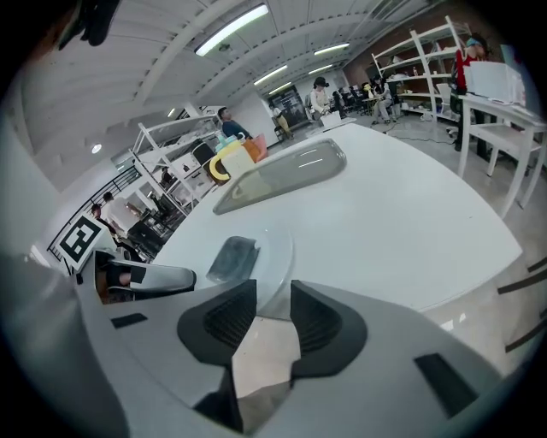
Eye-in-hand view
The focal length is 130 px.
sensor-to-spot at (197, 283) distance = 18 cm
Distance (the plate at (280, 251), the spot at (360, 175)) = 17 cm
measured depth of the plate at (280, 251) = 15 cm
the spot at (162, 157) or the spot at (211, 144) farther away = the spot at (211, 144)
distance from camera to the spot at (328, 277) = 10 cm
range to the spot at (342, 257) = 11 cm
